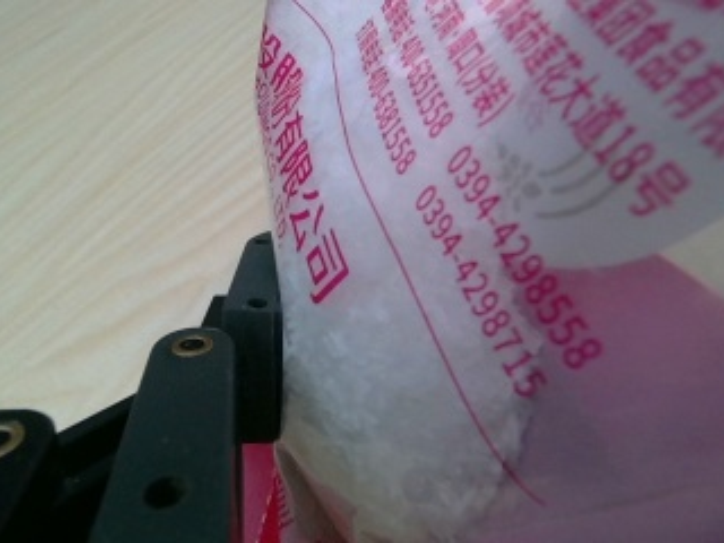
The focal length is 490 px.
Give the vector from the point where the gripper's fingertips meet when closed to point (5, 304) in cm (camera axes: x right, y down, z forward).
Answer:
(-15.1, 1.2, 8.2)

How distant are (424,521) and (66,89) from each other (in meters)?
0.306

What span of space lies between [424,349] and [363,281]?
13 mm

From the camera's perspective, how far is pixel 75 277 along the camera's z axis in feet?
0.639

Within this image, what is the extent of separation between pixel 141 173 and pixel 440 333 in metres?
0.201

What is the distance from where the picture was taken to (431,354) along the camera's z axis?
64mm

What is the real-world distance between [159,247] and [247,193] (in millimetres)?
42

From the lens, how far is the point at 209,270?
0.607 ft

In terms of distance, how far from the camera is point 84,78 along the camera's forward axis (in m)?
0.274

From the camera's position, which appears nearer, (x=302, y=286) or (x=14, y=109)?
(x=302, y=286)

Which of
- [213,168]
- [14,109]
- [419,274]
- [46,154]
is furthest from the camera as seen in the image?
[14,109]

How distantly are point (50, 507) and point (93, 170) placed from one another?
0.690 feet

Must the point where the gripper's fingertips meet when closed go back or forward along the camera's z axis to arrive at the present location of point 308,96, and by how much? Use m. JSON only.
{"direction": "back", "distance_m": 0.030}

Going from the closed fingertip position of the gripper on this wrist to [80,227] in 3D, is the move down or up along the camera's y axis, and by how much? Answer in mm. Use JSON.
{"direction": "up", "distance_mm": 22}

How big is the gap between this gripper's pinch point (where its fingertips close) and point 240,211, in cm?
10.4

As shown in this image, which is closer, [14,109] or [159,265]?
[159,265]

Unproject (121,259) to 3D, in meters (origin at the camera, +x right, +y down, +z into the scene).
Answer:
(-0.099, -0.005, 0.196)

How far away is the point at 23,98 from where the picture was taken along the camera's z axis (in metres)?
0.275

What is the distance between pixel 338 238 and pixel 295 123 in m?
0.024

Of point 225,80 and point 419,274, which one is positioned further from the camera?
point 225,80

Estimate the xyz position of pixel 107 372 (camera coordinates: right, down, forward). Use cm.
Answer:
(-9.1, 3.6, 16.9)

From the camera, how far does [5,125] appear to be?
0.263 metres

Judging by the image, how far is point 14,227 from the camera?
0.713ft

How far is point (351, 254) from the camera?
0.071m

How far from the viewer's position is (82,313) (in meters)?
0.184

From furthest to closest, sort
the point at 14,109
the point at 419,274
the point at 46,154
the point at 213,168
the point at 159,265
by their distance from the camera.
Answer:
the point at 14,109 → the point at 46,154 → the point at 213,168 → the point at 159,265 → the point at 419,274

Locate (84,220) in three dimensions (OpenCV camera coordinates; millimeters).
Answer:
(-124, -23, 211)
